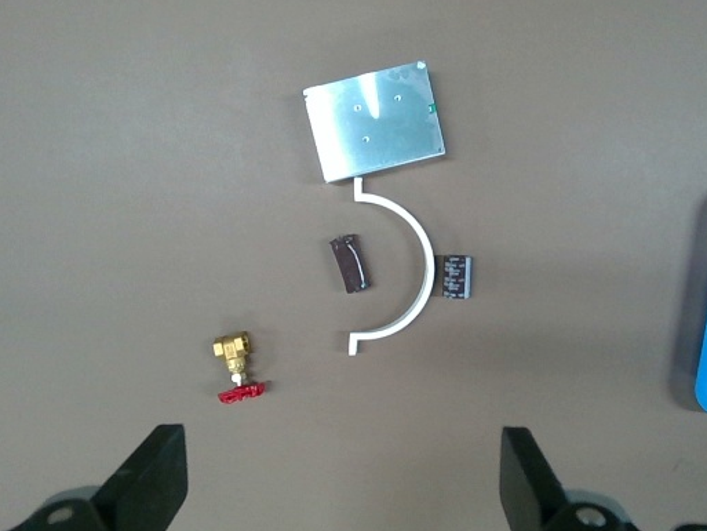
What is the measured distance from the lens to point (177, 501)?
0.484ft

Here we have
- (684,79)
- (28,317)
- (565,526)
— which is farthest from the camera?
(28,317)

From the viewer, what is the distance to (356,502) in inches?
25.64

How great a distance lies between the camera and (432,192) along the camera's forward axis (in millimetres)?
598

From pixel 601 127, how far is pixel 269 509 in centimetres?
59.3

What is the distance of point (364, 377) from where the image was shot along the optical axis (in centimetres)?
63.0

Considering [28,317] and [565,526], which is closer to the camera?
[565,526]

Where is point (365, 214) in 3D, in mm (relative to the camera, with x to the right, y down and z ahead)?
(15, -58, 604)

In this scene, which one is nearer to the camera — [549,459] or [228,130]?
[228,130]

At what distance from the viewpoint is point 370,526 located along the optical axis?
655 mm

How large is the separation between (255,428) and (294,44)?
0.442m

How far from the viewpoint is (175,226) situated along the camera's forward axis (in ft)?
2.012

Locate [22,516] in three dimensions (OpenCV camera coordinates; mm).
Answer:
(-400, 304, 667)

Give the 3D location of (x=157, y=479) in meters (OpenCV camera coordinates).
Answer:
(-0.048, 0.053, 0.135)

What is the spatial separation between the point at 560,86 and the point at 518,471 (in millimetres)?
546

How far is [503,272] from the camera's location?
0.607 metres

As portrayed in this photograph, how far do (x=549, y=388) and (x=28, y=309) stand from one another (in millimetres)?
615

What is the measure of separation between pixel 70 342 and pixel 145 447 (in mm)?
571

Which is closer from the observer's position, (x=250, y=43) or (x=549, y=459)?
(x=250, y=43)

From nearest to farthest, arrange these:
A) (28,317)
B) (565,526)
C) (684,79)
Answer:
(565,526), (684,79), (28,317)

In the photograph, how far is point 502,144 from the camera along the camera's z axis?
0.587 m

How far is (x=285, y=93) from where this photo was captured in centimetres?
58.8

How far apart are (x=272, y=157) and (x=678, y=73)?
0.462 meters
